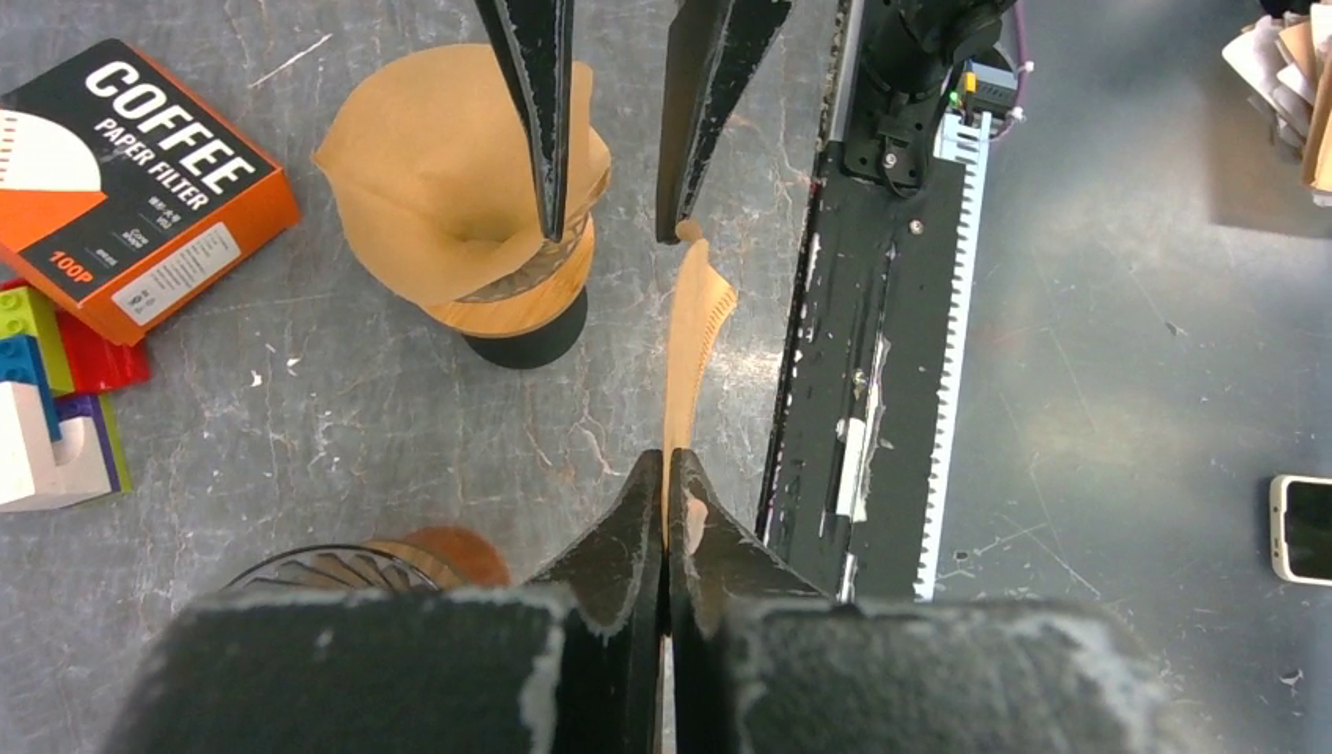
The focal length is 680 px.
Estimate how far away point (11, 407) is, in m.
0.36
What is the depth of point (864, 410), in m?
0.50
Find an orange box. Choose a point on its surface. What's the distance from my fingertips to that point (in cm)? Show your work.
Where the fingertips would meet: at (667, 464), depth: about 14.9 cm
Orange box: at (145, 197), depth: about 39.1 cm
Forward = object depth - fingertip depth = 39.1 - 14.9 = 24.2 cm
Right of the fingertips: about -30.7 cm
Down from the fingertips: about -12.5 cm
Distance = sqrt(forward^2 + right^2 + down^2) = sqrt(24.2^2 + (-30.7)^2 + (-12.5)^2) = 41.0 cm
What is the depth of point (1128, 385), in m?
0.52
